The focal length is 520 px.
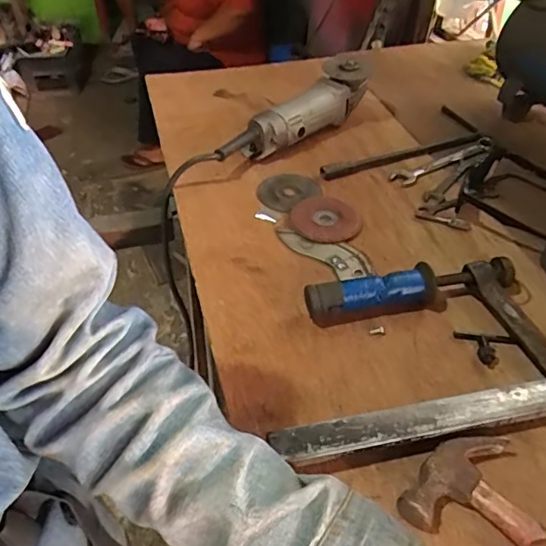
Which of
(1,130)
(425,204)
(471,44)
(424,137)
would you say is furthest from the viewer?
(471,44)

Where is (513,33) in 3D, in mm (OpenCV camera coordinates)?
(393, -391, 844)

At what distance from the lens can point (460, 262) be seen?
602 millimetres

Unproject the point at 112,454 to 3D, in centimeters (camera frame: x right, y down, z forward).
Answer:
(-9.2, 10.4, 29.6)

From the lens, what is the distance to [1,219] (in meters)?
0.266

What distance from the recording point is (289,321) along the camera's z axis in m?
0.537

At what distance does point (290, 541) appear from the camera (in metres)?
0.268

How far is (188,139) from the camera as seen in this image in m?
0.792

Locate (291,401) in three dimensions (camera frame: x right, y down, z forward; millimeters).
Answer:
(17, 117, 469)

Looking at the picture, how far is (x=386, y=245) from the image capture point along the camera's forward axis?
62.2 cm

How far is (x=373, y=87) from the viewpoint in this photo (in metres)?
0.924

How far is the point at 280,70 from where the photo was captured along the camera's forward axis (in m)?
0.949

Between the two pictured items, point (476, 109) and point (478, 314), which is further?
point (476, 109)

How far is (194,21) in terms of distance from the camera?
215.8 centimetres

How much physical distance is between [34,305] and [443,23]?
4.082 ft

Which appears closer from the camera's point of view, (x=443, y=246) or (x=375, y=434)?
(x=375, y=434)

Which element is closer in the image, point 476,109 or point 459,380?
point 459,380

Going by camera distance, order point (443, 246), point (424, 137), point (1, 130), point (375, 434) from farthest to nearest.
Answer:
point (424, 137)
point (443, 246)
point (375, 434)
point (1, 130)

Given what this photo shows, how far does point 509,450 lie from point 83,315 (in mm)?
357

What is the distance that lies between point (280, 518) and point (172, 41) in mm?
2336

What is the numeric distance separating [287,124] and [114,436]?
0.551 metres

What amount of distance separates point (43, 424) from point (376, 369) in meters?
0.300

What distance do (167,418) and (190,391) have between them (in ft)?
0.074
